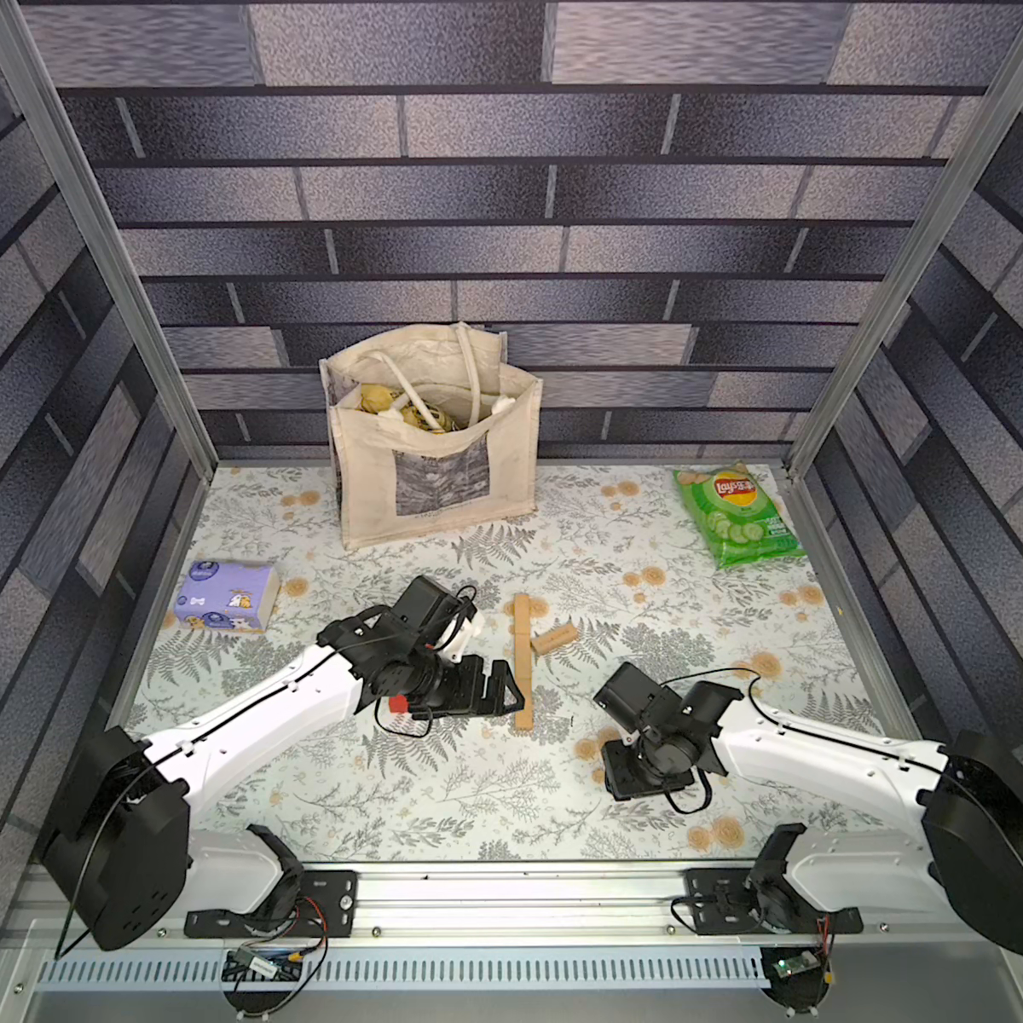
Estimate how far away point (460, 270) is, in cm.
97.1
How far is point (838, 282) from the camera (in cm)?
98.7
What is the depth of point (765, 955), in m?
0.727
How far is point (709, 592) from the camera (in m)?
1.049
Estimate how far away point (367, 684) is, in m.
0.576
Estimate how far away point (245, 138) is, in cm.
82.1
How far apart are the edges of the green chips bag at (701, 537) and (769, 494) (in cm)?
15.1
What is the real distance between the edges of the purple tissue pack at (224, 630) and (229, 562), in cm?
10.7
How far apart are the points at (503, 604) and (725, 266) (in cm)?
64.3
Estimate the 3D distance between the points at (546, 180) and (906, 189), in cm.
51.0
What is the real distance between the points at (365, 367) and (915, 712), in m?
1.020
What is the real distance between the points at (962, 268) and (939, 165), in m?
0.143
